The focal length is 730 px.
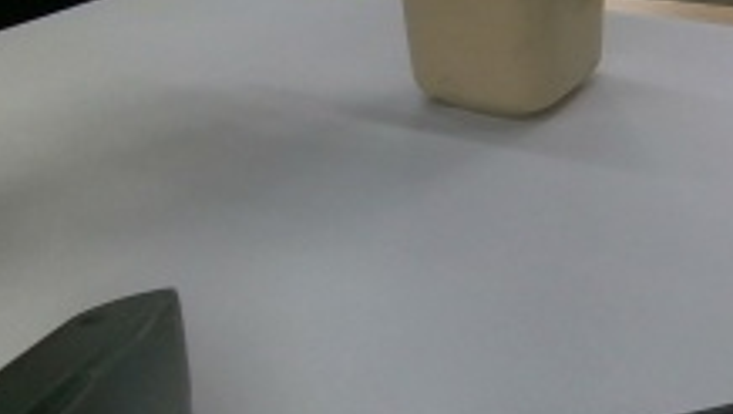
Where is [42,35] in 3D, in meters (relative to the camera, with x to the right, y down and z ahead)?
(-0.238, -0.126, 0.599)

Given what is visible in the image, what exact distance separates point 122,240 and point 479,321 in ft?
0.522

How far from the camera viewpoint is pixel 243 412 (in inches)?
8.63

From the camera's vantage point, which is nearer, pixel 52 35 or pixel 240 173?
pixel 240 173

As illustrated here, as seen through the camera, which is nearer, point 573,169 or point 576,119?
point 573,169

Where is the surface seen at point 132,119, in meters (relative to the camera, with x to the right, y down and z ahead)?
(-0.125, -0.046, 0.426)

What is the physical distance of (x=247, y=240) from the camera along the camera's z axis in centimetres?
30.1

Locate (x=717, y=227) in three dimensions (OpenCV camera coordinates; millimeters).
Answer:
(130, 7, 256)

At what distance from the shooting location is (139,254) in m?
0.305

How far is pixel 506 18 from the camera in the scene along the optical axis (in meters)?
0.325

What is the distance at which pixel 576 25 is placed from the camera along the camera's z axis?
13.56 inches

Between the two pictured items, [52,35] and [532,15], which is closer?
[532,15]

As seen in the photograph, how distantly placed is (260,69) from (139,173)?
12.9 cm

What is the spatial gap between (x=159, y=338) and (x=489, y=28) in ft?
0.911

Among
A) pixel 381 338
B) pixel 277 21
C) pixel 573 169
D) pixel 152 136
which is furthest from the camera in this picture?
pixel 277 21

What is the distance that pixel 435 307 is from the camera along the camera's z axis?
245 millimetres

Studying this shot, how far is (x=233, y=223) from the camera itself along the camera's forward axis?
313mm

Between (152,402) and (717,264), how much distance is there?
8.38 inches

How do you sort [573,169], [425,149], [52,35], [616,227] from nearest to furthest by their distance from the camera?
1. [616,227]
2. [573,169]
3. [425,149]
4. [52,35]

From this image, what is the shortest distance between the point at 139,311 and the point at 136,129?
0.345 meters

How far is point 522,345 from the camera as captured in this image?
22.2 cm

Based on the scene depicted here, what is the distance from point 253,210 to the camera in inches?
12.65
